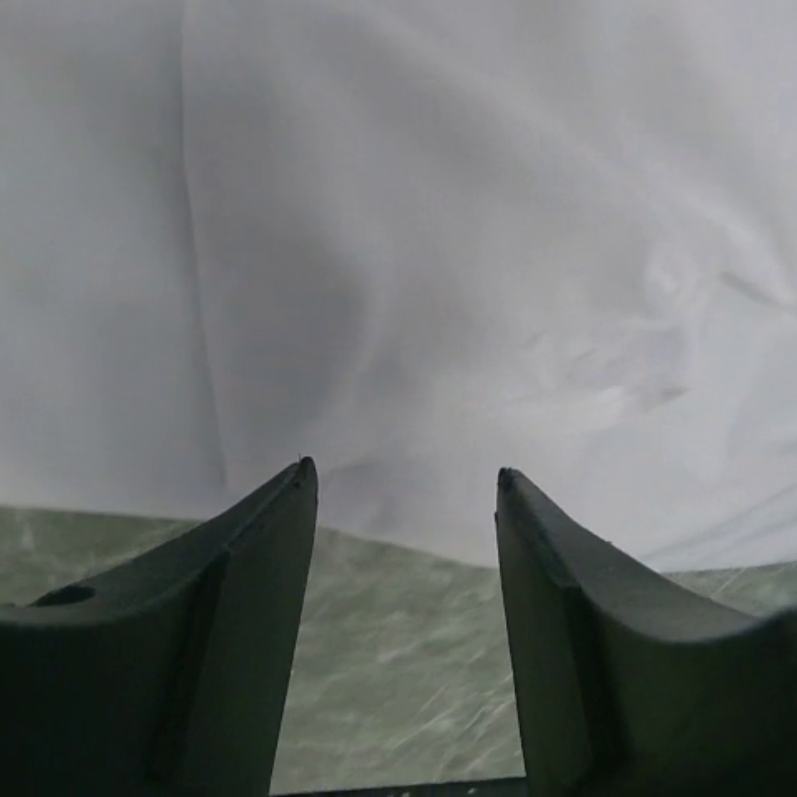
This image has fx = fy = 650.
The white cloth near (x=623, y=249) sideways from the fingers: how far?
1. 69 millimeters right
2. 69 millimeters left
1.
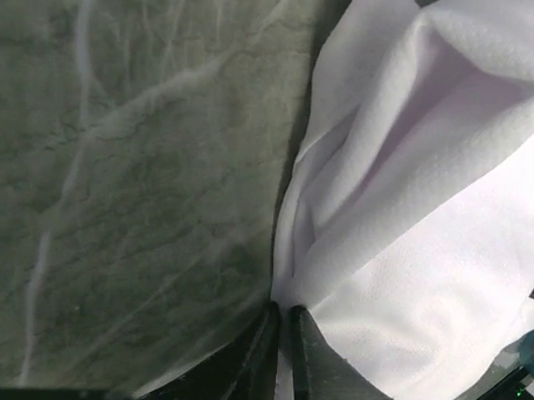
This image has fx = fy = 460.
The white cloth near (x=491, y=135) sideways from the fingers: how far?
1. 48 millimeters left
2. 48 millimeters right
2.
